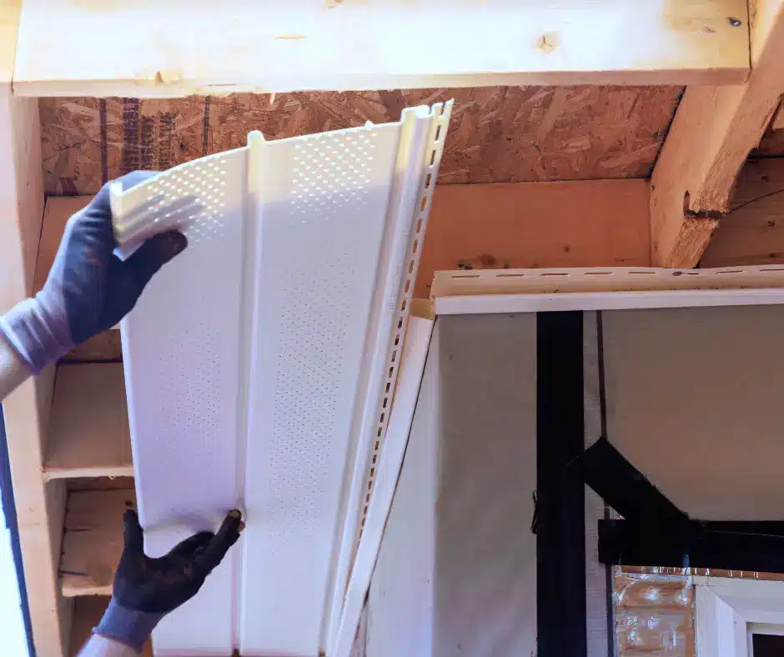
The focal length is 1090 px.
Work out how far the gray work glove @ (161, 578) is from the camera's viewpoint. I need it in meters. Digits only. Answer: 1.168
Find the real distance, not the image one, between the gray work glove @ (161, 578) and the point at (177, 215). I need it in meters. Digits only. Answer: 0.429
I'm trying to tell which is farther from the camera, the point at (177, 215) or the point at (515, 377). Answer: point at (515, 377)
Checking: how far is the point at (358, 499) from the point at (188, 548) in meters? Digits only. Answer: 0.193
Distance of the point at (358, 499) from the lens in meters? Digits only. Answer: 1.225
